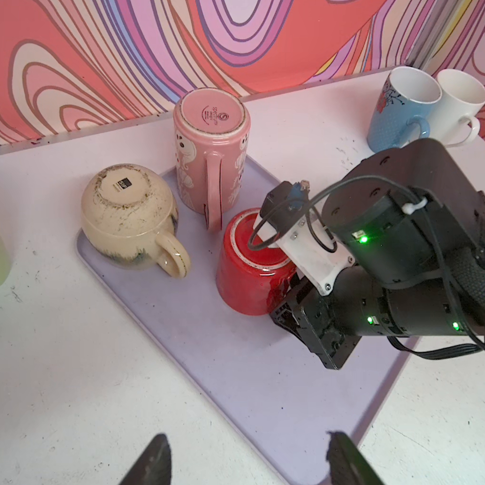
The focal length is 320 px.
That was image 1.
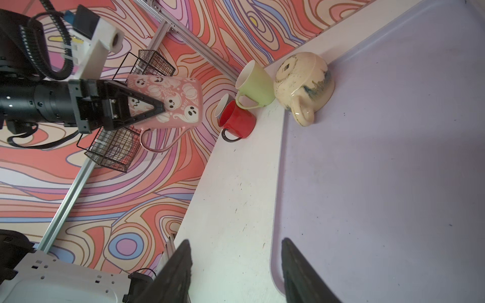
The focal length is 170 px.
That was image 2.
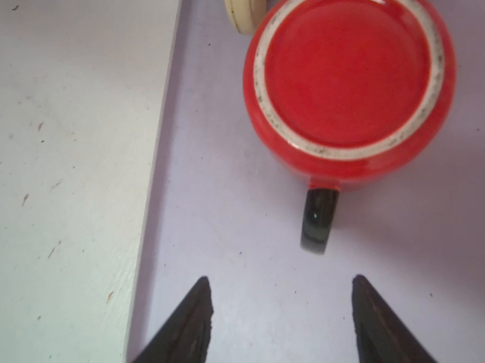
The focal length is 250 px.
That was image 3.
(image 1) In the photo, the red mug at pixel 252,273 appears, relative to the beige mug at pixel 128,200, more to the right.
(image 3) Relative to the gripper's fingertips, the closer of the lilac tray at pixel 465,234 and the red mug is the red mug.
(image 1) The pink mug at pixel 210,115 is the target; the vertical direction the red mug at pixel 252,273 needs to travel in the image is up.
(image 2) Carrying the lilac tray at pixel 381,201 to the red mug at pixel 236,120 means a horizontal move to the left in the frame.
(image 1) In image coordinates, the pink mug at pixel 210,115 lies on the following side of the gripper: left.
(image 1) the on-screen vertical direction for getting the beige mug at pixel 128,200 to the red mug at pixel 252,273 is down
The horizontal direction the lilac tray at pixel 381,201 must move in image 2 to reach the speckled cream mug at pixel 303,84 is left.
